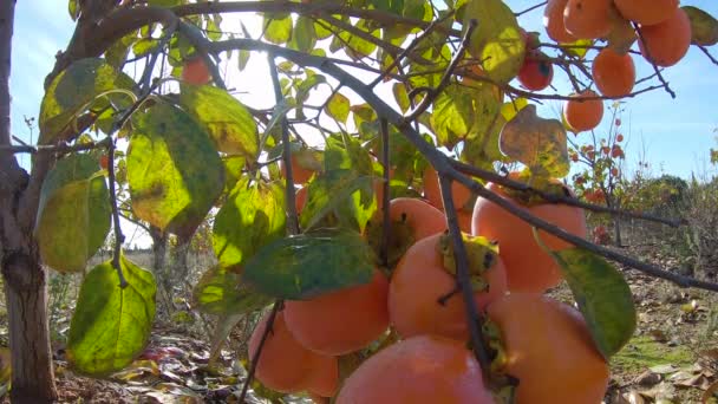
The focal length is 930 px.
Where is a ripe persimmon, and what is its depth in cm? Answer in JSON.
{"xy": [431, 290], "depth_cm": 60.1}
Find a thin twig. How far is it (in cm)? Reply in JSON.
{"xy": [557, 197], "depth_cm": 62.6}
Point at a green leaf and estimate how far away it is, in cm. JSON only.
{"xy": [173, 170], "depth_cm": 65.5}
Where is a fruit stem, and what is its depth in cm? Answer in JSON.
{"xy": [464, 278], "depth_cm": 56.4}
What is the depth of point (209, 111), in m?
0.753
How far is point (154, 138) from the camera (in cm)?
66.1
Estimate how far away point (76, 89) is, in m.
0.719
